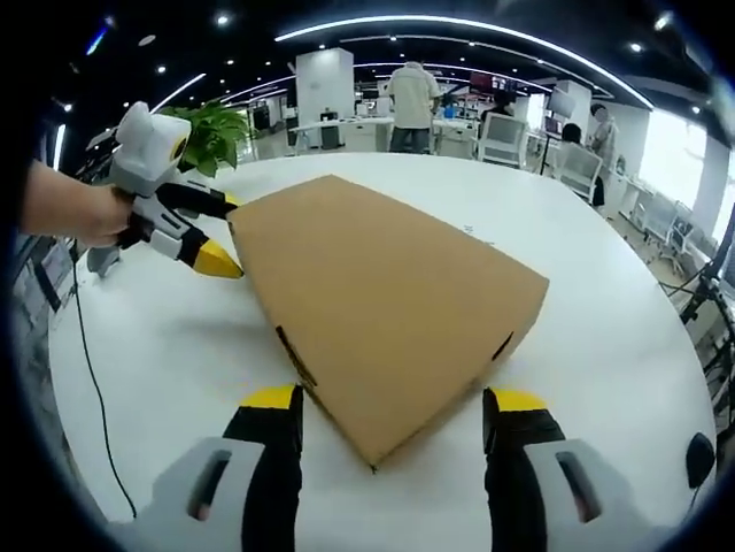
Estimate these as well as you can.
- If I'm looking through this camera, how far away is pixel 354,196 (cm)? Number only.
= 23
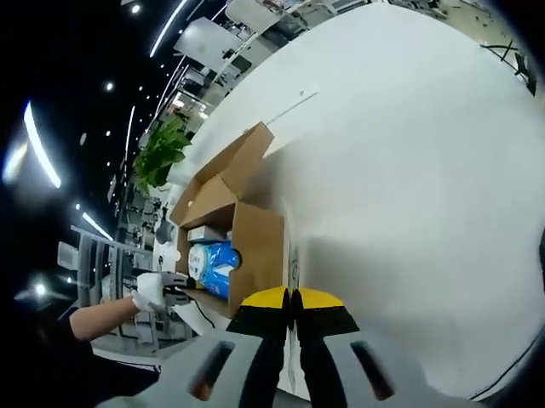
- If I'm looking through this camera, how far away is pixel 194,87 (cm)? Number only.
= 422
